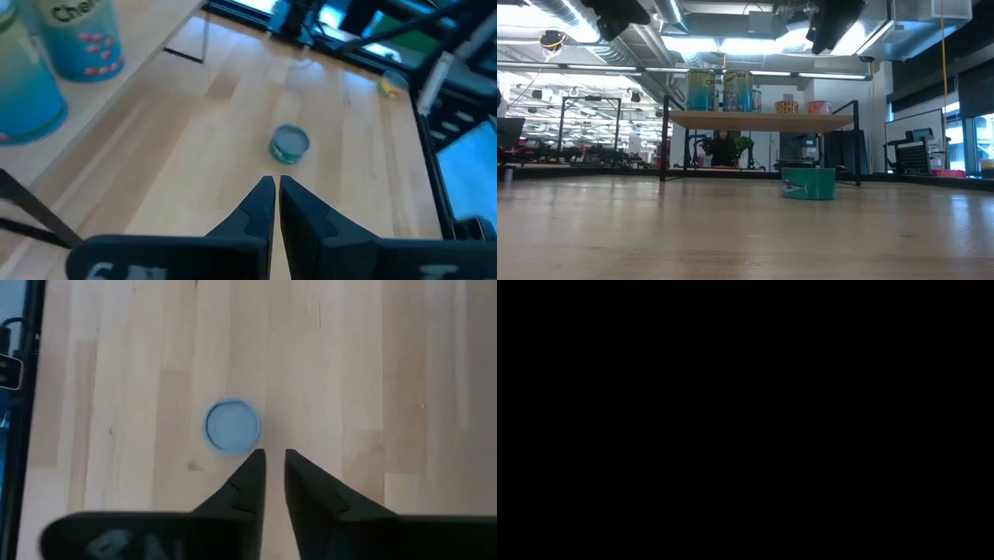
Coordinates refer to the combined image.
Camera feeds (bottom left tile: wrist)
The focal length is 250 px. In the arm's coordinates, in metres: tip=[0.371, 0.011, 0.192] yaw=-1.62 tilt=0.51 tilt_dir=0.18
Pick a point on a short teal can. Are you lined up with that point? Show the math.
Short teal can: at (231, 425)
Going straight down, the gripper lands at: (276, 454)
Offset right in the picture ≈ -0.052 m
Offset up in the picture ≈ 0.033 m
Picture right, in the arm's axes = (cos(yaw), sin(yaw)) = (cos(-1.62), sin(-1.62)) = (-0.049, -0.999)
Picture up, in the arm's axes = (-sin(yaw), cos(yaw)) = (0.999, -0.049)
Move = offset right × picture right + offset up × picture up = -0.052 × (-0.049, -0.999) + 0.033 × (0.999, -0.049) = (0.036, 0.050) m
New position = tip + move = (0.371, 0.011) + (0.036, 0.050) = (0.407, 0.061) m
Distance to move = √(0.036² + 0.050²) = 0.062 m
Lined up (within 0.02 m)? 0.062 ≥ 0.02, so no
